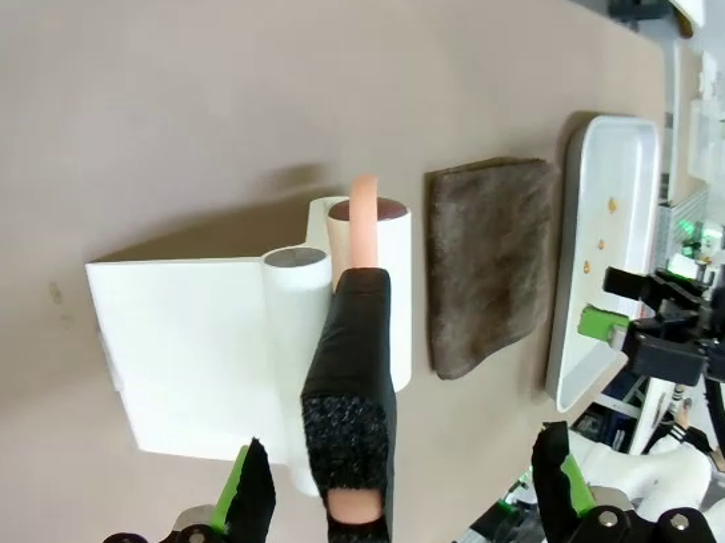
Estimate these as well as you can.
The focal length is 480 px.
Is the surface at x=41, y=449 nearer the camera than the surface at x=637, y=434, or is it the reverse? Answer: surface at x=41, y=449
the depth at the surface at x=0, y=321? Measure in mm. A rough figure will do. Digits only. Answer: 167
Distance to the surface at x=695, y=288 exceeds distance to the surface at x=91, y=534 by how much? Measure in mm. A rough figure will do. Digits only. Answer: 135
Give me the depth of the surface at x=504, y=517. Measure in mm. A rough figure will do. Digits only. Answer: 775
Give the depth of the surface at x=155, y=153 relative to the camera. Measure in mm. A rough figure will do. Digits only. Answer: 202
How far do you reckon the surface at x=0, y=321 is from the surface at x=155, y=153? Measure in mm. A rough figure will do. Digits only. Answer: 103
